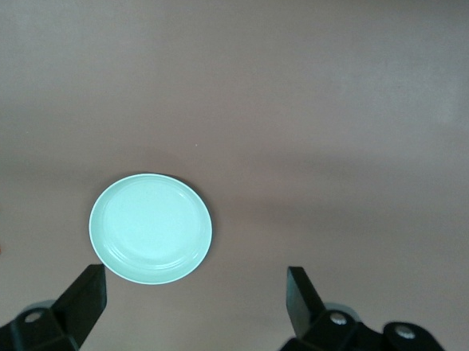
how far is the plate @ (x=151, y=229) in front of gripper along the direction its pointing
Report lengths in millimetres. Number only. 352
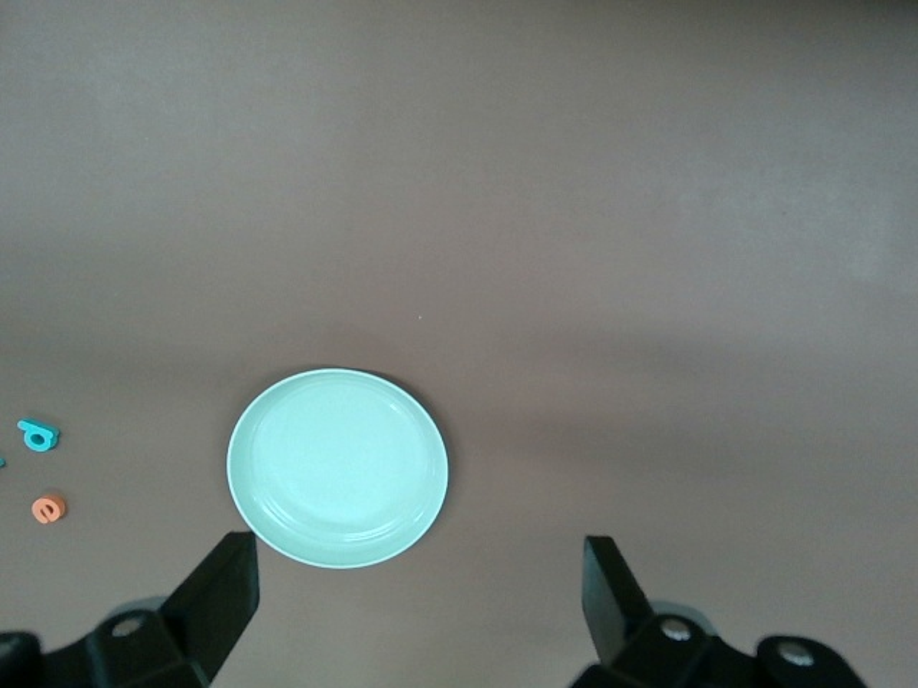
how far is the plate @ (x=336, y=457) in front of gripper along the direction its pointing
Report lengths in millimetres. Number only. 351
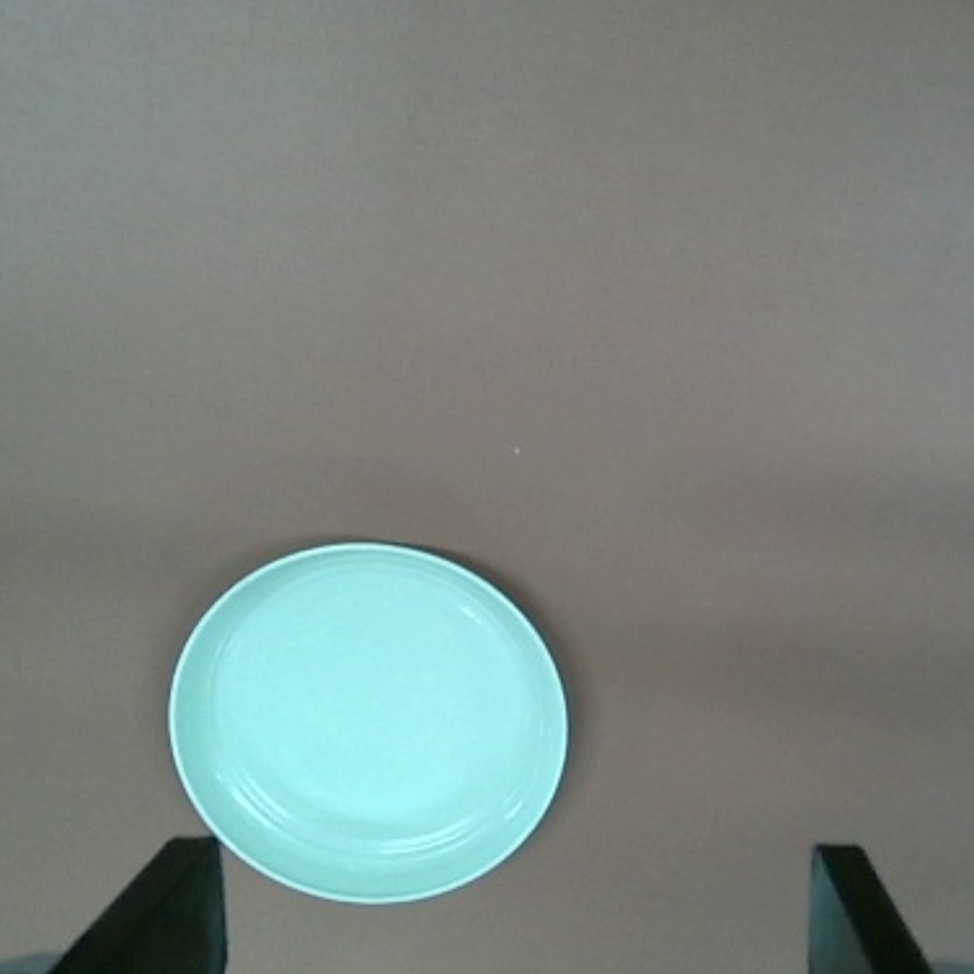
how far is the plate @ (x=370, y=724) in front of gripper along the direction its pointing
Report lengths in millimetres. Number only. 352
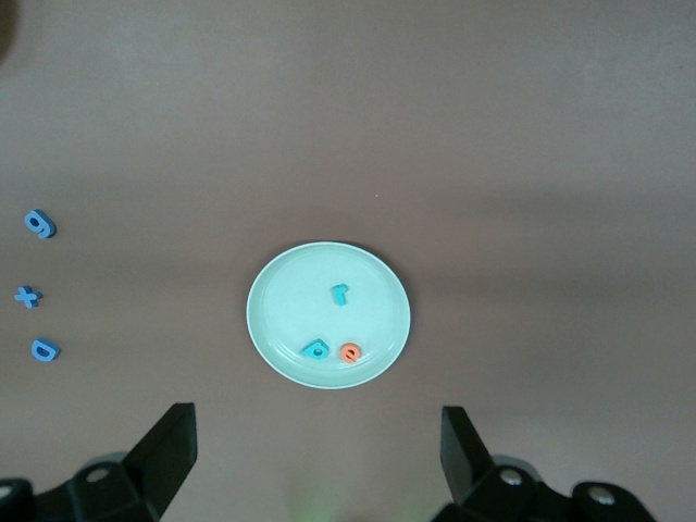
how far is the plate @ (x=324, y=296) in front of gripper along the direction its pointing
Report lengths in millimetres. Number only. 359
